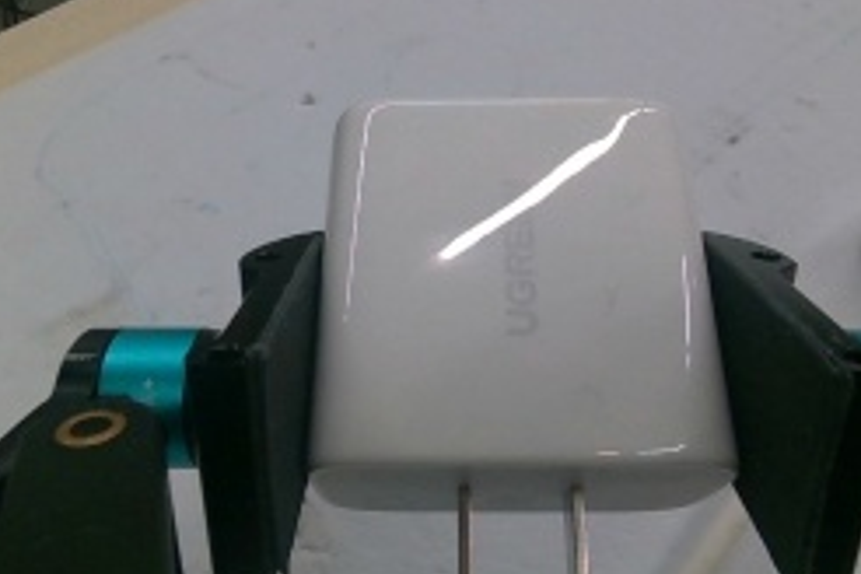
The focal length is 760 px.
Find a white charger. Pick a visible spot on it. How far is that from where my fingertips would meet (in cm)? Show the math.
Where the fingertips would meet: at (506, 333), depth ~ 11.4 cm
White charger: at (519, 379), depth ~ 7.5 cm
Forward = object depth - fingertip depth = 7.5 - 11.4 = -3.9 cm
Right of the fingertips ~ -0.2 cm
Down from the fingertips ~ 0.2 cm
Total distance = sqrt(forward**2 + right**2 + down**2) = sqrt((-3.9)**2 + (-0.2)**2 + 0.2**2) = 3.9 cm
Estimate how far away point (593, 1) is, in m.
0.303
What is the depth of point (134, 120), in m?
0.285
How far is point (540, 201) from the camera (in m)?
0.084
